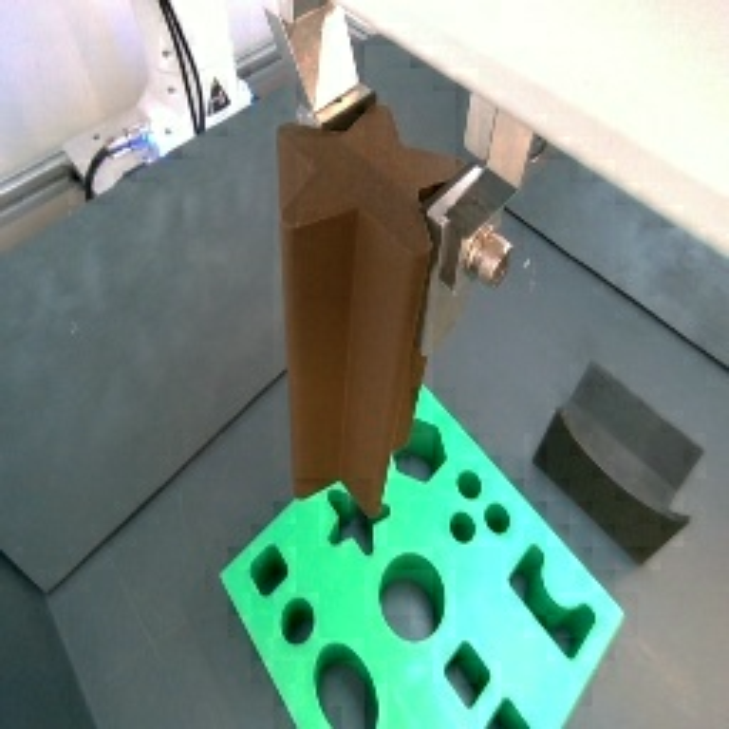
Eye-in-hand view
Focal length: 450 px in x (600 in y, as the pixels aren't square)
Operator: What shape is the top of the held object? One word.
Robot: Star
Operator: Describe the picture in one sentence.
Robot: A gripper holds a brown star-shaped block above a green board with variously shaped holes, with a dark curved block lying on the grey surface nearby.
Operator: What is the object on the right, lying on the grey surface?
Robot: It is a dark grey block with a curved, scooped-out side.
Operator: How far away from the viewer does the green block @ column 528, row 633 sit? A rough figure will do. Use a full sentence.
Robot: The camera sees the green block @ column 528, row 633 at a depth of 35 cm.
